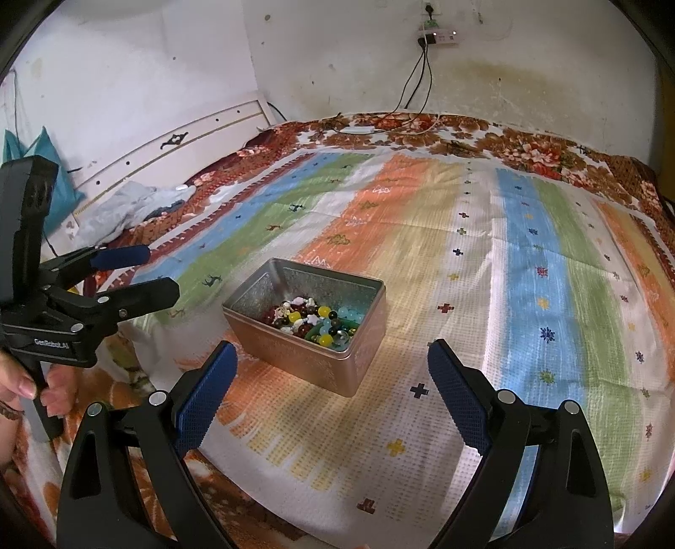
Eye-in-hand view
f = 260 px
the spot at [330, 330] distance from viewpoint ... 26.3 cm.
the spot at [166, 349] vs the spot at [314, 190] farther ... The spot at [314, 190].
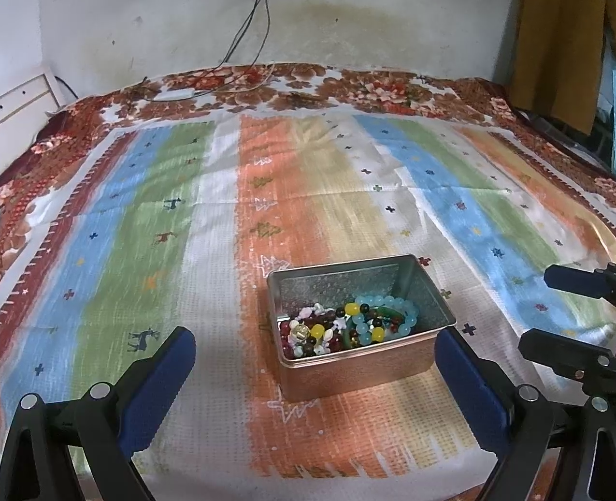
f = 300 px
the spot at [301, 228] distance from viewpoint ... 40.5 cm.
the spot at [270, 394] vs the spot at [307, 317] farther ... The spot at [307, 317].
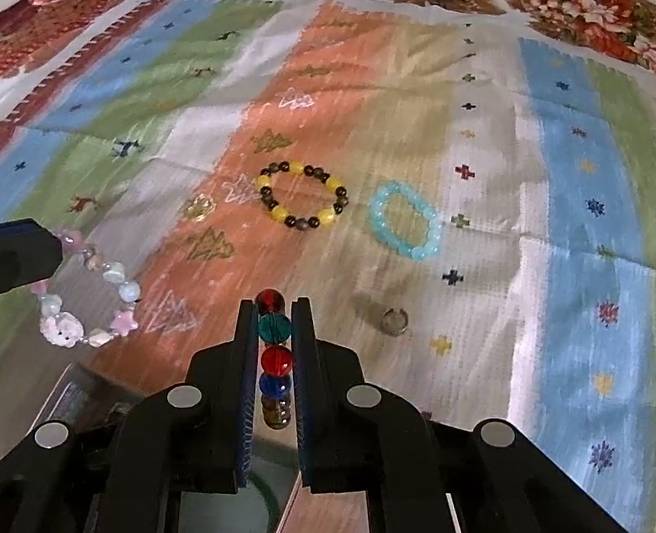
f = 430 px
the spot at [27, 253] distance from viewpoint ... 11.9 cm.
the spot at [73, 303] vs the spot at [307, 388] farther ... The spot at [73, 303].
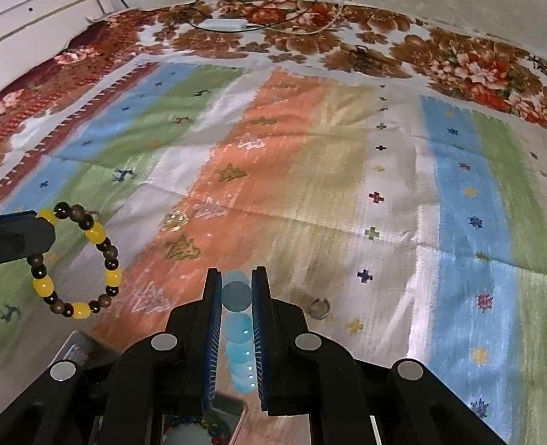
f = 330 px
the spot at [147, 205] distance from viewpoint ... 38.6 cm.
the spot at [174, 60] vs the spot at [175, 205] farther ... The spot at [174, 60].
